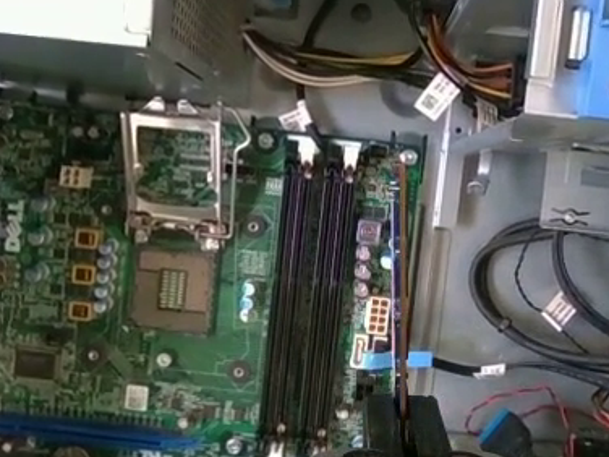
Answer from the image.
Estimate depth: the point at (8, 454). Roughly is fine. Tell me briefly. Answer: The point at (8, 454) has a depth from the camera of 0.34 m.
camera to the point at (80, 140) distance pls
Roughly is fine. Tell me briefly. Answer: From where the picture was taken, the point at (80, 140) is about 0.33 m away.
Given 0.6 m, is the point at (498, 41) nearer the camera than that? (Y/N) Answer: Y
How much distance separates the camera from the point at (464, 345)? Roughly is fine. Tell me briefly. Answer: The distance between the lens and the point at (464, 345) is 0.34 m.
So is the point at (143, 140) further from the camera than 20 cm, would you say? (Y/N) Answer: Y
